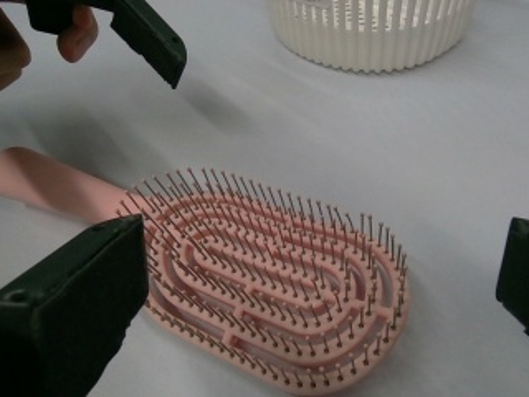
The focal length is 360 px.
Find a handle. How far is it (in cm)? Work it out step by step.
Location: (28, 177)
Endpoints: (46, 208), (64, 164)
Size in the image = √((64 − 46)² + (208 − 164)²) = 48 px
Physical size ≈ 2.5 cm
Depth = focal length × physical size ÷ size in the image = 360 × 2.5 ÷ 48 = 18.8 cm
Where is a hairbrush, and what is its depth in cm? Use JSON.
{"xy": [280, 290], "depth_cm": 14.3}
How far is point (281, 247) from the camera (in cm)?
15.7
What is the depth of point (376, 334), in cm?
13.1
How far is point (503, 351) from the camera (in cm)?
12.8
